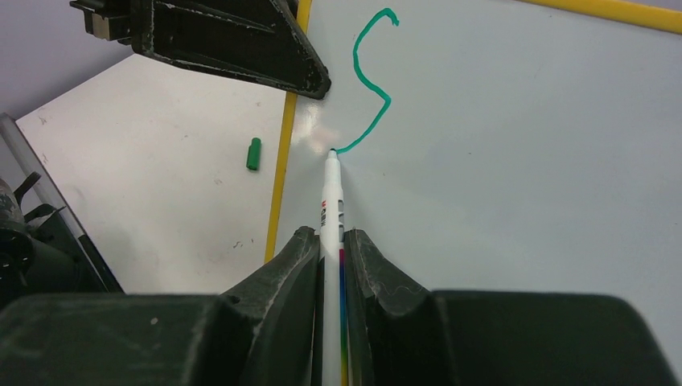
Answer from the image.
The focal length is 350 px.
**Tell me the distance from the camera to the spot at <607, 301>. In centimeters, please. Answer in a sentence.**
The camera sees the spot at <607, 301> at a depth of 3.2 centimeters.

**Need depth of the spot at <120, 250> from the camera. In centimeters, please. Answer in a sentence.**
Seen from the camera, the spot at <120, 250> lies at a depth of 35.4 centimeters.

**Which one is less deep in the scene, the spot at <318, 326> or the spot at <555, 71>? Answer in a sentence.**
Out of the spot at <318, 326> and the spot at <555, 71>, closest to the camera is the spot at <318, 326>.

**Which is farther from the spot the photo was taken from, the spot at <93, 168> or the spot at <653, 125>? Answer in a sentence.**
Of the spot at <93, 168> and the spot at <653, 125>, the one farther from the camera is the spot at <93, 168>.

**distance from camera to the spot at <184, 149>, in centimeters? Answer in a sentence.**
From the lens, the spot at <184, 149> is about 41.7 centimeters away.

